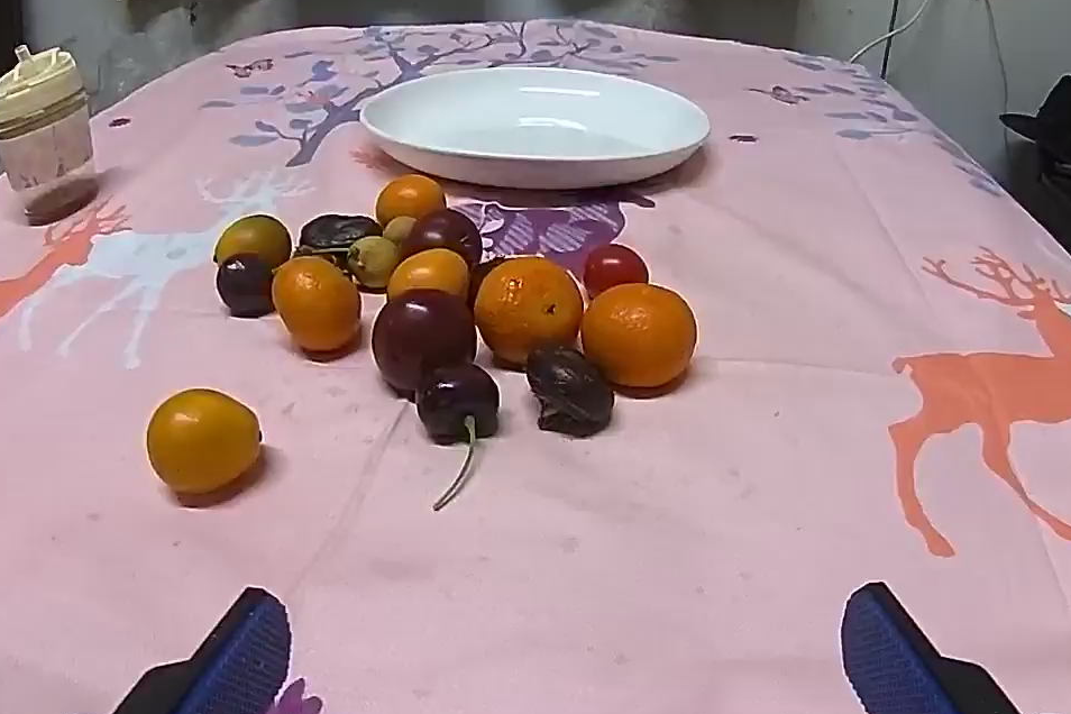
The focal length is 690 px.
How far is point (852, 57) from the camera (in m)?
1.150
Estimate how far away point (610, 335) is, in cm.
26.1
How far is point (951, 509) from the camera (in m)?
0.223
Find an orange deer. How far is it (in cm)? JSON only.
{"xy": [997, 391], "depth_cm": 27.7}
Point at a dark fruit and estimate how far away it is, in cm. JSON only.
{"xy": [423, 330], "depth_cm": 25.0}
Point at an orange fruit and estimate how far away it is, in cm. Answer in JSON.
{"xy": [641, 326], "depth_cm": 25.9}
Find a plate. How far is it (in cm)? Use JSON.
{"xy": [541, 128], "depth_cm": 51.6}
